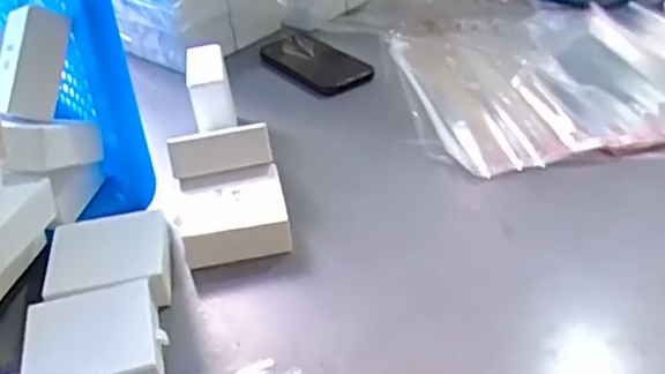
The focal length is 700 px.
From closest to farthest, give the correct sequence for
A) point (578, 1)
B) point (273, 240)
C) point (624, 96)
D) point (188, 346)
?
point (188, 346), point (273, 240), point (624, 96), point (578, 1)

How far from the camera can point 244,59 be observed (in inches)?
38.76

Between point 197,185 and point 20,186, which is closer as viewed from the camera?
point 20,186

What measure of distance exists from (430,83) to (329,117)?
0.15 m

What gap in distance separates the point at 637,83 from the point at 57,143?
0.65 m

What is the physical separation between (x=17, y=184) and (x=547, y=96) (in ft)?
1.88

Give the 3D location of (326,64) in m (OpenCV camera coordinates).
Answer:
(-0.010, -0.185, 1.051)

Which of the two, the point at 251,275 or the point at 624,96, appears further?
the point at 624,96

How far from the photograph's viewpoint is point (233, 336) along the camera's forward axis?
53.9 centimetres

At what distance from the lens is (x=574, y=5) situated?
98.7cm

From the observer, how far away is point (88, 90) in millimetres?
611

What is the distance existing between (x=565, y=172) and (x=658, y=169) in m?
0.08

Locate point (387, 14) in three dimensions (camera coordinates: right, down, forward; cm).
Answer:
(8.1, -25.5, 103.5)

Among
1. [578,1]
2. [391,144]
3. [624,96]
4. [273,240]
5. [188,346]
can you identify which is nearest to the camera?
[188,346]

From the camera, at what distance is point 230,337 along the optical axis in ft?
1.77

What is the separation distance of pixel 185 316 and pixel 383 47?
0.51 m

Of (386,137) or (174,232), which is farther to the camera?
(386,137)

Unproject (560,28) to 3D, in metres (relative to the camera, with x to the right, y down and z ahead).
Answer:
(0.313, -0.218, 0.961)

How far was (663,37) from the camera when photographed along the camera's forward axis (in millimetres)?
872

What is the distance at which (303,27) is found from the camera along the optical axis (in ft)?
3.33

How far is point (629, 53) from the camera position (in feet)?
2.86

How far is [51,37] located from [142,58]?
0.42 meters

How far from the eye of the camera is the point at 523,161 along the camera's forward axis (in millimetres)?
716
